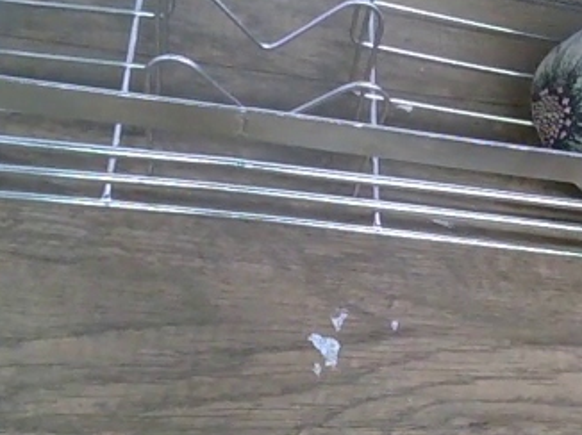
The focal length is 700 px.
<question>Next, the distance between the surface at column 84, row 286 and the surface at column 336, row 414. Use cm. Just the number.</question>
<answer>11</answer>
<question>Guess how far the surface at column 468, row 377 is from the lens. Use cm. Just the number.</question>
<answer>29</answer>
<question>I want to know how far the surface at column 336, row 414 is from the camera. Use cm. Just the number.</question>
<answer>28</answer>
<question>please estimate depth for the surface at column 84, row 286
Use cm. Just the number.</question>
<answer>29</answer>
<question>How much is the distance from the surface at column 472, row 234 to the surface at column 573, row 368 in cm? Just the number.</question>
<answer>8</answer>
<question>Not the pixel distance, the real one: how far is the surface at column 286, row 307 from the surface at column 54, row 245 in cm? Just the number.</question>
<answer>10</answer>
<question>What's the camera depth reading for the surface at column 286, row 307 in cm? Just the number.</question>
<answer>30</answer>
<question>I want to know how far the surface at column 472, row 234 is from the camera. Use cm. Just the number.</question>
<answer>33</answer>
